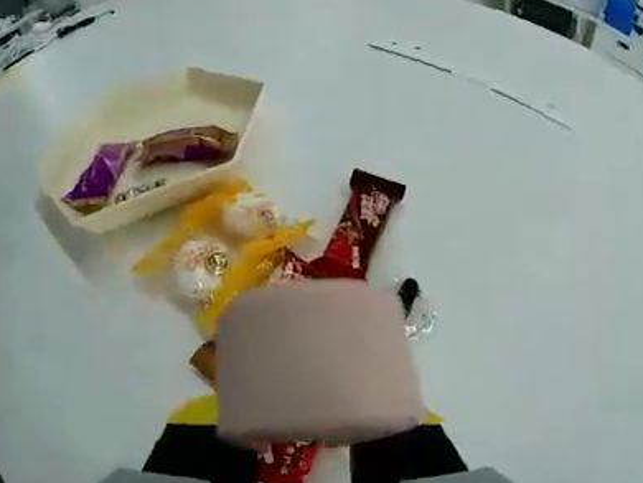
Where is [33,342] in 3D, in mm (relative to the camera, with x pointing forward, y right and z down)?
(161, -185, 66)

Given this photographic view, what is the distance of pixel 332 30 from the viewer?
1.567ft

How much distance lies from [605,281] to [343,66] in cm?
35.2

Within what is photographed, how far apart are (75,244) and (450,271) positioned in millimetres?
261

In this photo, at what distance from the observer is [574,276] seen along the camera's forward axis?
195mm

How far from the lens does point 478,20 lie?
0.589 metres

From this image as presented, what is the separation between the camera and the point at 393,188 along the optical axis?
22.8 centimetres

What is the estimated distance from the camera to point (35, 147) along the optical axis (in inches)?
11.96

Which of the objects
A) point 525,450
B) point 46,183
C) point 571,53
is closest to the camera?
point 525,450

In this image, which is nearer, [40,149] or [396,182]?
[396,182]

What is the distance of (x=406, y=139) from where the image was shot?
0.929 ft

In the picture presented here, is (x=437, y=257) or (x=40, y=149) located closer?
(x=437, y=257)

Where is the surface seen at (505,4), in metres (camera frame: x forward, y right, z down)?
(1.998, 1.479, -1.873)

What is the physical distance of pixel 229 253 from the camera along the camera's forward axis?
0.618ft

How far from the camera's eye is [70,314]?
176mm

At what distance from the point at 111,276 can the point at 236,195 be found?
0.099m

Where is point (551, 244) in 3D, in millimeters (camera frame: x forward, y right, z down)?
(212, 166, 2)

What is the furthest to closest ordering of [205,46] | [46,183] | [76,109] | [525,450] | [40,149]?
[205,46], [76,109], [40,149], [46,183], [525,450]

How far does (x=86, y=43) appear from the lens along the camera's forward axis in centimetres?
59.2

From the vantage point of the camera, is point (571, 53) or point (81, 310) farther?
point (571, 53)

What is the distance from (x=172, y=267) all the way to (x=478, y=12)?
870 mm

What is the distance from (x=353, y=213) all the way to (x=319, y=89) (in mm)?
188

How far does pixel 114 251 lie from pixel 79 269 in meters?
0.030
